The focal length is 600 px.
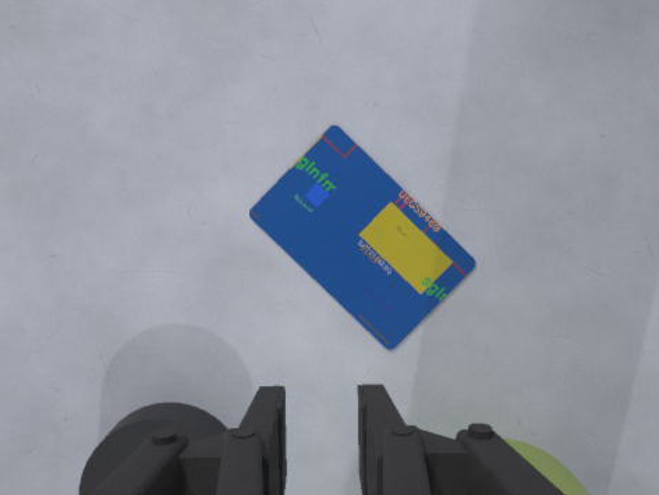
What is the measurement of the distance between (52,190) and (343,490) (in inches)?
7.11

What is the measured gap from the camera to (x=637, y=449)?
26.8 cm

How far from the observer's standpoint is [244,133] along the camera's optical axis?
253 mm

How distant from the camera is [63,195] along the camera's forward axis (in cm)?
25.4

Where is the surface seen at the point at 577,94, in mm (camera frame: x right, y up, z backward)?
(104, 65, -253)

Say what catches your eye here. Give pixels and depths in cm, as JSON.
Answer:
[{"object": "card", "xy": [362, 237], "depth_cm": 25.7}]

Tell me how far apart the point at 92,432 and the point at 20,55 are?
0.17 metres

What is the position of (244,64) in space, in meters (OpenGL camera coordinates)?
(-0.036, 0.077, -0.250)

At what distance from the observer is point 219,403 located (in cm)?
26.4

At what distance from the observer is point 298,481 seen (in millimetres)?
268

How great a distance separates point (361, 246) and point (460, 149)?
0.192 ft

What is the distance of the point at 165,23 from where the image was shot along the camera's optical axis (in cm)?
24.8

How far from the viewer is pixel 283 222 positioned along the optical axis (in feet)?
0.84

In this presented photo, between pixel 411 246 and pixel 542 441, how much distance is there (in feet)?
0.34

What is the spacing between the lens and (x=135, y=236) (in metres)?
0.26
